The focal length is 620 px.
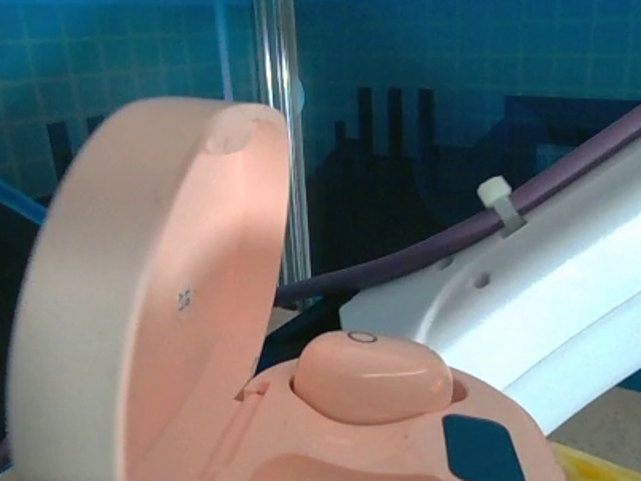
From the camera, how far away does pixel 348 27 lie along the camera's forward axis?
0.769 meters

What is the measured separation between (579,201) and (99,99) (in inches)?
23.05

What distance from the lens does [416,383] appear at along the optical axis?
0.076 meters

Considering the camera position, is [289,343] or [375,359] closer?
[375,359]

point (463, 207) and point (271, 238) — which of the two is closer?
point (271, 238)

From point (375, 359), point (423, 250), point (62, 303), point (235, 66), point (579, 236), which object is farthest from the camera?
point (235, 66)

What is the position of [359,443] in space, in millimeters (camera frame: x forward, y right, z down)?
(68, 4, 23)

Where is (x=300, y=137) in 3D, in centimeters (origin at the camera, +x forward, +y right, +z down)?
(85.8, -2.6, -14.0)

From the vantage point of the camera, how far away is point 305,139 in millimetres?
860

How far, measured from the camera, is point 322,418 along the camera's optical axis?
7.4 cm

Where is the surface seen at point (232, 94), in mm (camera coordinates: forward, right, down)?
(796, -110, -183)

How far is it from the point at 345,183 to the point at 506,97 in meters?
0.252

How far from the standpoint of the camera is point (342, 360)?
0.252 feet

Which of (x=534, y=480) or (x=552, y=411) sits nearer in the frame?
(x=534, y=480)

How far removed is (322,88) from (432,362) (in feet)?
2.519

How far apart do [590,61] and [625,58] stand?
0.034 metres

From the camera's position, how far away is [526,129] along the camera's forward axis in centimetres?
67.7

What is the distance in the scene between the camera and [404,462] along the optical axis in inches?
2.55

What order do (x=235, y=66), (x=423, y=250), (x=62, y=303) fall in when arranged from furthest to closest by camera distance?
1. (x=235, y=66)
2. (x=423, y=250)
3. (x=62, y=303)

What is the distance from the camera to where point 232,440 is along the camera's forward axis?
0.228 ft

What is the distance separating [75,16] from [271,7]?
0.261m

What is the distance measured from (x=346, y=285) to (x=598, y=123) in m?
0.527

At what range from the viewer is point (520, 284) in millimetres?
153
